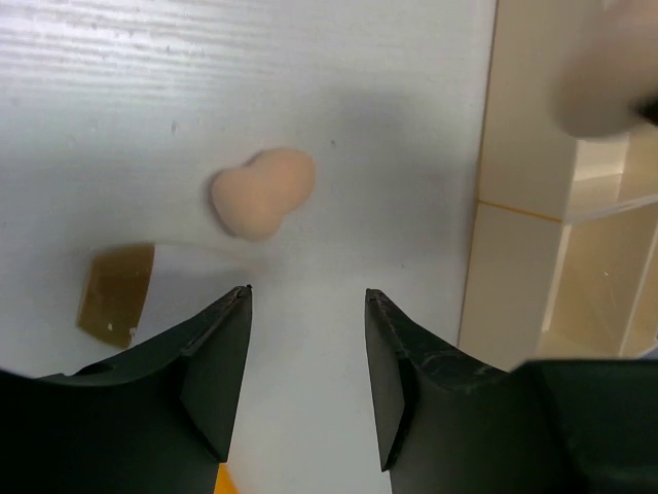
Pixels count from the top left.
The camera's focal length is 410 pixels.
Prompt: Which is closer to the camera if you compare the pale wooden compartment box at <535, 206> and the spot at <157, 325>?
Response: The spot at <157, 325> is the nearer one.

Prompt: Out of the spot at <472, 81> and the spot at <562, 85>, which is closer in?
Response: The closer one is the spot at <562, 85>.

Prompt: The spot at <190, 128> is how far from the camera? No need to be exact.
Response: Roughly 20 cm from the viewpoint.

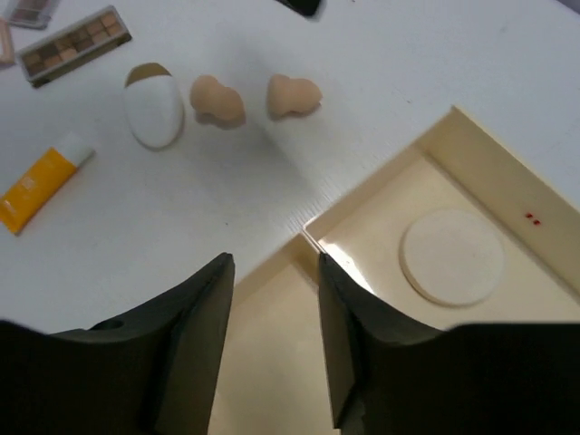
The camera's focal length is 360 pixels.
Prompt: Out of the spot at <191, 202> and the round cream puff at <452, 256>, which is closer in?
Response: The closer one is the round cream puff at <452, 256>.

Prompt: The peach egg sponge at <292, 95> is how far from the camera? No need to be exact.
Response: Roughly 35 cm from the viewpoint.

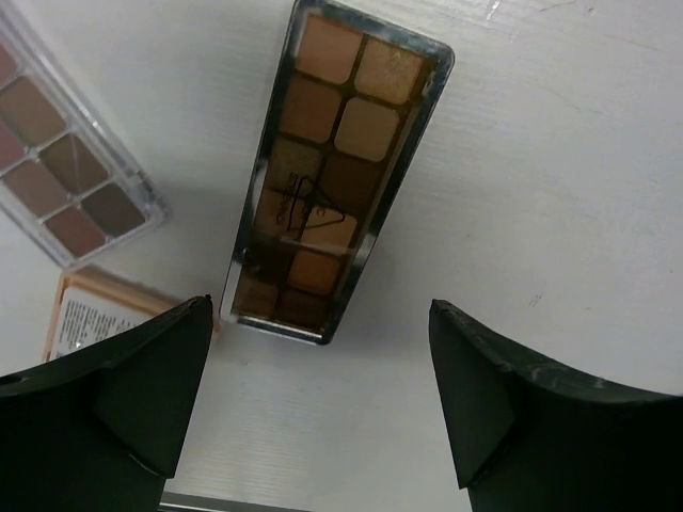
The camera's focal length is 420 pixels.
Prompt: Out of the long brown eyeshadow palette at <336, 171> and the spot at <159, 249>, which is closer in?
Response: The closer one is the long brown eyeshadow palette at <336, 171>.

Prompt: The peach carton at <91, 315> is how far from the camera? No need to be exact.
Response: Roughly 18 cm from the viewpoint.

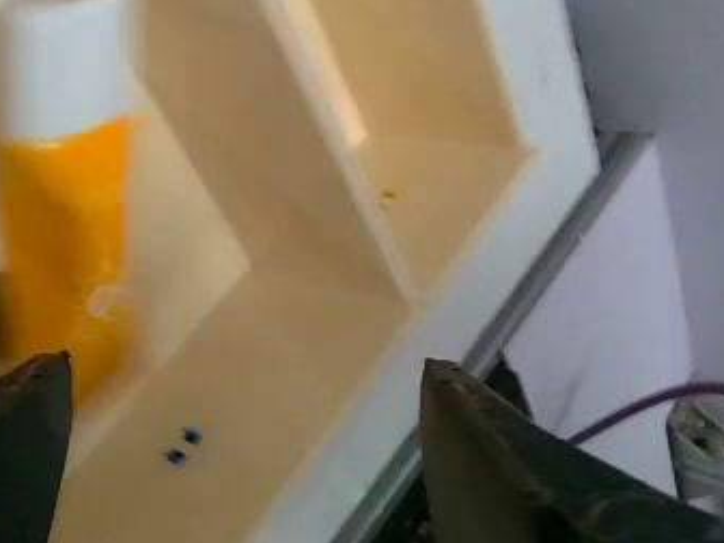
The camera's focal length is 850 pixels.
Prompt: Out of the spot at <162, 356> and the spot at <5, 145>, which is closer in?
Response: The closer one is the spot at <5, 145>.

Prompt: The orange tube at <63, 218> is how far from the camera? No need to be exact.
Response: Roughly 18 cm from the viewpoint.

